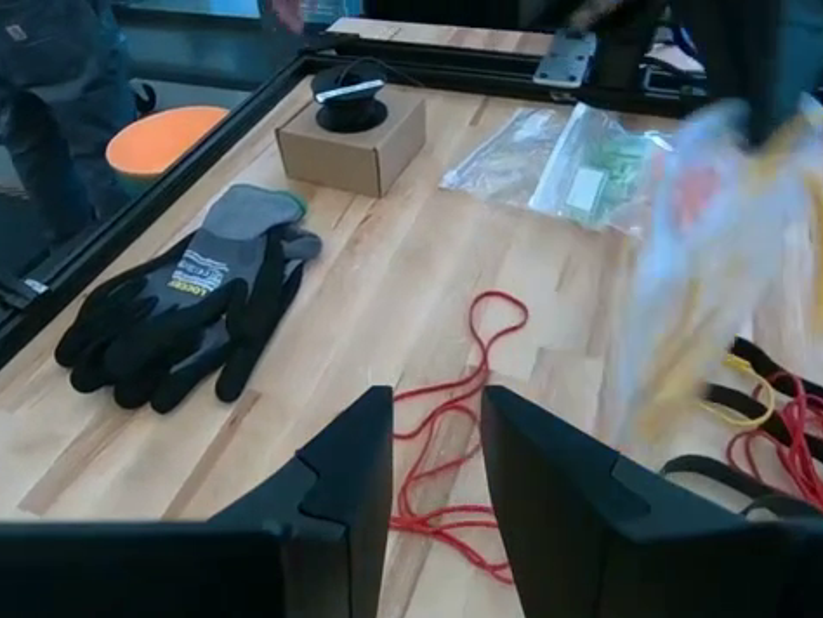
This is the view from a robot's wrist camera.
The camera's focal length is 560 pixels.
- To make the centring error on the glove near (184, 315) worse, should the camera be rotated left or right?
- Right
- Seen from the wrist camera, should the robot steer its gripper left or right to retreat from the glove?
- Right
